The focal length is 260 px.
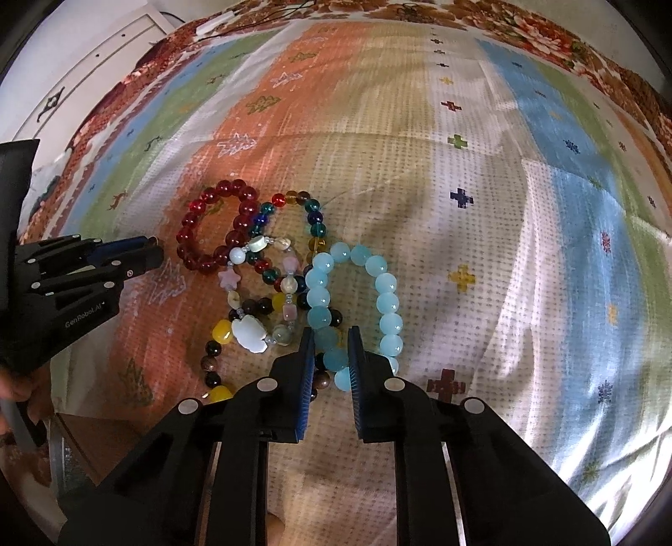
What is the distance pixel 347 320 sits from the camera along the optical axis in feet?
0.44

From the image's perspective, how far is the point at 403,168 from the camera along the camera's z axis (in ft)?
0.53

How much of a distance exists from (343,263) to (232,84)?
1.039ft

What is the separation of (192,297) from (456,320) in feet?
0.53

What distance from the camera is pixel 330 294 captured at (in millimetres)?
140

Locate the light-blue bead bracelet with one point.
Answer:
(378, 289)

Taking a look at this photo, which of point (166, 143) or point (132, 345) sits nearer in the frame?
point (132, 345)

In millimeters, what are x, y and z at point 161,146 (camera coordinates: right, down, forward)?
(-204, -151, 226)

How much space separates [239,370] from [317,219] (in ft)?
0.33

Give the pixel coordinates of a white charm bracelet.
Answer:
[252,331]

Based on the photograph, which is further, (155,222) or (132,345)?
(155,222)

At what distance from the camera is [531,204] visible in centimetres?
13.8

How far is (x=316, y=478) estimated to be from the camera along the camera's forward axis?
0.330ft

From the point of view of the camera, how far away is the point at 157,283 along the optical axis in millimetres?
159

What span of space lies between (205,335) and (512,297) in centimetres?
18.2

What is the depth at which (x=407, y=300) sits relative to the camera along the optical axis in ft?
0.43

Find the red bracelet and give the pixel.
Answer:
(219, 227)

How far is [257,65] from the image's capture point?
27.5 cm

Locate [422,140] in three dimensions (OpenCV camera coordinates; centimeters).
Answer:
(6.7, -10.3, 17.0)

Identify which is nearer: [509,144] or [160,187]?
[509,144]
